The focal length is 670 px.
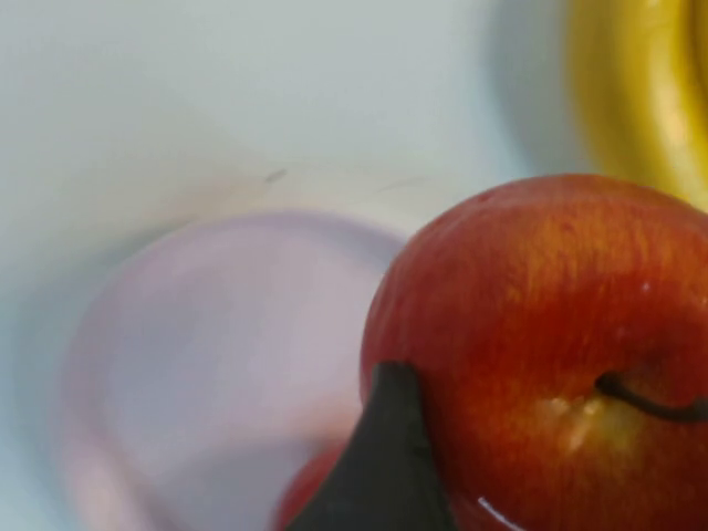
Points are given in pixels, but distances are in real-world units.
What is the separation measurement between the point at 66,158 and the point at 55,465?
126mm

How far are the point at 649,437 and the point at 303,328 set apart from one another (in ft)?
0.579

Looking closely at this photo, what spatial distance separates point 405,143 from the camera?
0.254 m

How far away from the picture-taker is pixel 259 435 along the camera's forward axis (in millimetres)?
274

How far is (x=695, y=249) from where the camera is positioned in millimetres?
100

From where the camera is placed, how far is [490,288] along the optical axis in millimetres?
100

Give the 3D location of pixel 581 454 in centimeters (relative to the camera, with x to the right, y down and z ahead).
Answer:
(3.4, 2.6, 9.8)

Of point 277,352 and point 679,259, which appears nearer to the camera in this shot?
point 679,259

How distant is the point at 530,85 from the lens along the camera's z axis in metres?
0.250

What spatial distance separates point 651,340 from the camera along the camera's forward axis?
0.100 m

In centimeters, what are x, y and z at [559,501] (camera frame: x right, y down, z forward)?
(3.0, 3.3, 9.6)

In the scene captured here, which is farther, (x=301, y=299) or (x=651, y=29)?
(x=301, y=299)

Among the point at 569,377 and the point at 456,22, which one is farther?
the point at 456,22

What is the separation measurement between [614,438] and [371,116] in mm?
177

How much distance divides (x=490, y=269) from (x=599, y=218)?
18 millimetres

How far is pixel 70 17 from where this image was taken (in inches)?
9.55

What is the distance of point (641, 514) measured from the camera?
0.097 m
